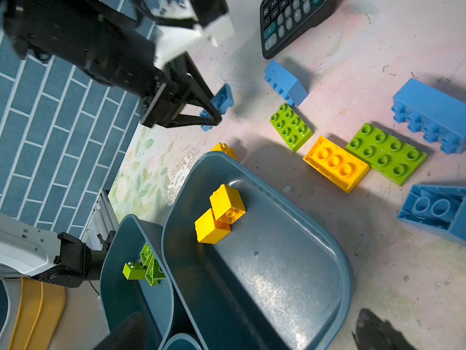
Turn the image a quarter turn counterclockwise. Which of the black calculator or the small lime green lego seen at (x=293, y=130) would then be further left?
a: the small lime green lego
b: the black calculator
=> b
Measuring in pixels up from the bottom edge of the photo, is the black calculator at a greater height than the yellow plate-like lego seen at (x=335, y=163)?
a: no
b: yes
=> b
